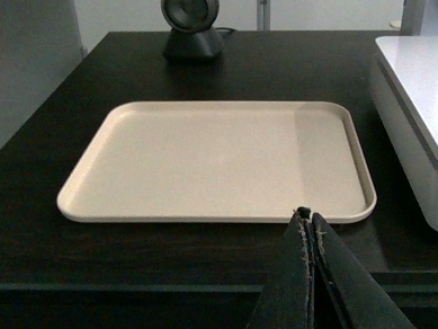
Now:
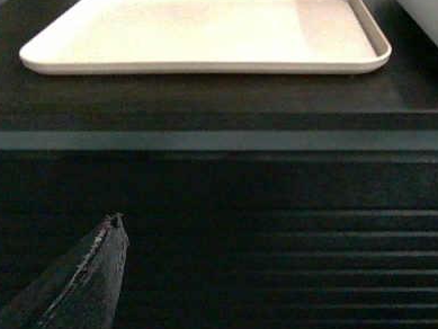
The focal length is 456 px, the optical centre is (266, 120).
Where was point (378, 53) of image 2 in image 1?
[366, 200]
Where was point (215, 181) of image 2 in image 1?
[226, 322]
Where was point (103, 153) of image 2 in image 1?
[130, 298]
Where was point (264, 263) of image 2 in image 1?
out of view
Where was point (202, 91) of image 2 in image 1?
[214, 244]
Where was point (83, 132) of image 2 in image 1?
[114, 282]
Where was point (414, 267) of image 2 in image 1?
out of view
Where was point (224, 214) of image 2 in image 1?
out of view
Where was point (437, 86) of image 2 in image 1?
[414, 239]
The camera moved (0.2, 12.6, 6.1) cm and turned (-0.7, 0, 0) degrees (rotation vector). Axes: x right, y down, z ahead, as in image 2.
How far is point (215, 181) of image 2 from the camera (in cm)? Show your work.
Same point in image 1: (226, 322)
Lens distortion: small
Corrected for the turn = (226, 322) rotated by (0.7, 0, 0) degrees = (226, 315)
Disparity in y = 315 - 181 = 134 px
Pixels from centre = 315 - 120 = 195 px
Depth = (focal length × move down - pixels from centre × move ahead) / disparity = (456 × 12.6 - 195 × 6.1) / 134 = (5745.6 - 1189.5) / 134 = 4556.1 / 134 = 34.0 cm
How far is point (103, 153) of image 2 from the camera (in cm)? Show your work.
Same point in image 1: (130, 298)
Lens distortion: small
Corrected for the turn = (130, 298) rotated by (0.7, 0, 0) degrees = (131, 292)
Disparity in y = 292 - 153 = 139 px
Pixels from centre = 292 - 120 = 172 px
Depth = (focal length × move down - pixels from centre × move ahead) / disparity = (456 × 12.6 - 172 × 6.1) / 139 = (5745.6 - 1049.2) / 139 = 4696.4 / 139 = 33.8 cm
